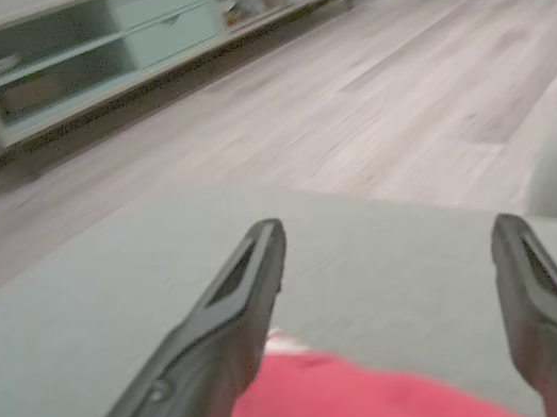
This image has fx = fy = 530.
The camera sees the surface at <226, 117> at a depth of 6.3 feet.
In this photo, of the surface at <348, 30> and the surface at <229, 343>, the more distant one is the surface at <348, 30>.
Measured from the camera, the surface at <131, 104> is 8.2 feet away.
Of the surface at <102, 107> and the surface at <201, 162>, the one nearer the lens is the surface at <201, 162>.
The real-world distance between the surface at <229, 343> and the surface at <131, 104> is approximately 8.3 feet.
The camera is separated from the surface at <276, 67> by 7.5 feet.
